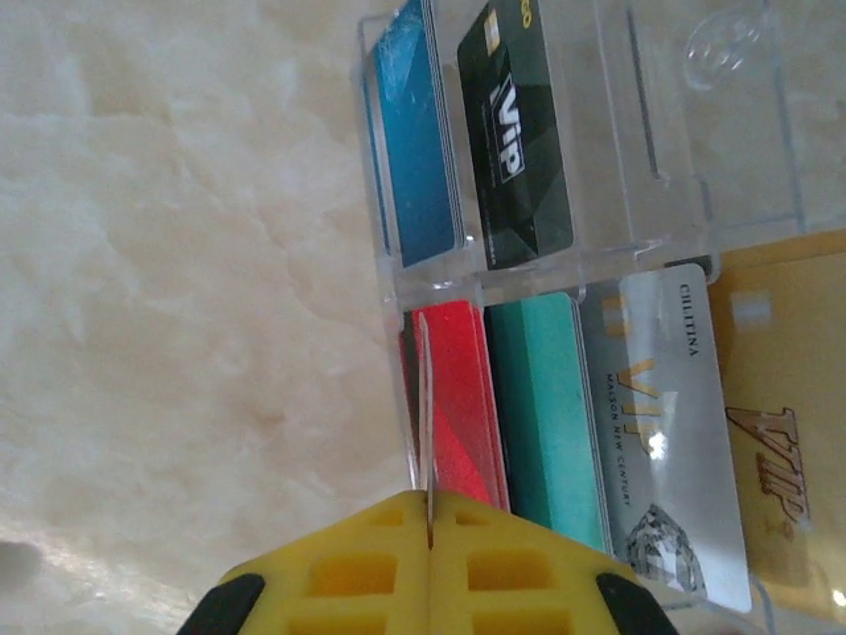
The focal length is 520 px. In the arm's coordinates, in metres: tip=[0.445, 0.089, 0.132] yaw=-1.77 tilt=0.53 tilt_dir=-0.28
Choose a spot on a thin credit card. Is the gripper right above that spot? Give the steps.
Thin credit card: at (468, 449)
Spot straight below the gripper: (410, 435)
Gap right in the image ≈ 0.018 m
Gap up in the image ≈ 0.001 m
Image right, in the arm's axes = (cos(yaw), sin(yaw)) = (cos(-1.77), sin(-1.77)) = (-0.198, -0.980)
Image up, in the arm's axes = (-sin(yaw), cos(yaw)) = (0.980, -0.198)
Move = gap right × image right + gap up × image up = 0.018 × (-0.198, -0.980) + 0.001 × (0.980, -0.198) = (-0.003, -0.018) m
Goal = tip + move = (0.445, 0.089) + (-0.003, -0.018) = (0.442, 0.071) m
Distance to move = √((-0.003)² + (-0.018)²) = 0.018 m
Lined up (within 0.02 m)? 0.018 < 0.02, so yes
